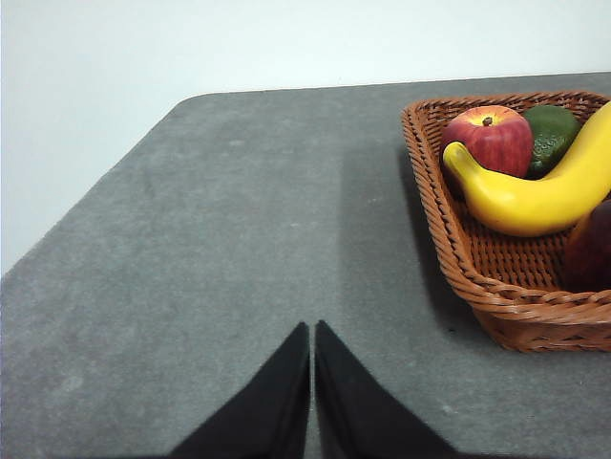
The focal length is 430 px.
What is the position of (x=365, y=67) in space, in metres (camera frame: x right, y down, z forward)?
(0.083, -0.257, 0.689)

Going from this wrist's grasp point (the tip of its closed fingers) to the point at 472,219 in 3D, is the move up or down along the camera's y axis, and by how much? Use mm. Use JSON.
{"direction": "up", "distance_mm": 38}

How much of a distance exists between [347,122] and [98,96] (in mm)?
444

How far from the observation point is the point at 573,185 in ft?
0.970

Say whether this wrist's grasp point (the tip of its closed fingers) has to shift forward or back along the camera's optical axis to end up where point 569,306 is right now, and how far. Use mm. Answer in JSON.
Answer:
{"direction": "forward", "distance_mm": 75}

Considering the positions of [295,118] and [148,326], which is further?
[295,118]

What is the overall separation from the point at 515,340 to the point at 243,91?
60.1 centimetres

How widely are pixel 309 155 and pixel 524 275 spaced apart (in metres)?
0.274

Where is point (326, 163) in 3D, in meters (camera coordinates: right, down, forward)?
(0.016, -0.073, 0.473)

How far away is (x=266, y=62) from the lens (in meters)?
0.688

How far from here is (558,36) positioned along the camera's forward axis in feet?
2.151

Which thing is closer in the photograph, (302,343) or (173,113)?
(302,343)

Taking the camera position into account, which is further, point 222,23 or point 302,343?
point 222,23

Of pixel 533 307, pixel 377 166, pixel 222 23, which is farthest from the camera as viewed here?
pixel 222 23

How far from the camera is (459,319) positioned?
0.273m

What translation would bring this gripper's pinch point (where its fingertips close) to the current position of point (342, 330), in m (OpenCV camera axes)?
(0.018, 0.034, 0.150)

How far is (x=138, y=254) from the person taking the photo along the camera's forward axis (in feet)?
1.164

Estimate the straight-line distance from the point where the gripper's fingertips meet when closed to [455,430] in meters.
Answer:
0.134

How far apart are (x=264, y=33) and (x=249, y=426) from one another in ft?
2.236

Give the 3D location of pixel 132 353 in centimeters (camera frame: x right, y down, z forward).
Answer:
(-11.2, 7.6, 27.0)

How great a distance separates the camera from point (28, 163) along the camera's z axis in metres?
0.798

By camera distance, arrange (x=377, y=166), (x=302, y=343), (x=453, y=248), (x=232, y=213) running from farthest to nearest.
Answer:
(x=377, y=166) → (x=232, y=213) → (x=453, y=248) → (x=302, y=343)

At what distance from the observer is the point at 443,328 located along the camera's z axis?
0.268 meters

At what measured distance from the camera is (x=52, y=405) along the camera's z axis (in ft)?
0.796

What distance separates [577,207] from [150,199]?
1.200 ft

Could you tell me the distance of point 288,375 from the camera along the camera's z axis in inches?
3.60

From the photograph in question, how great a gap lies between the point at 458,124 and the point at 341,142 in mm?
192
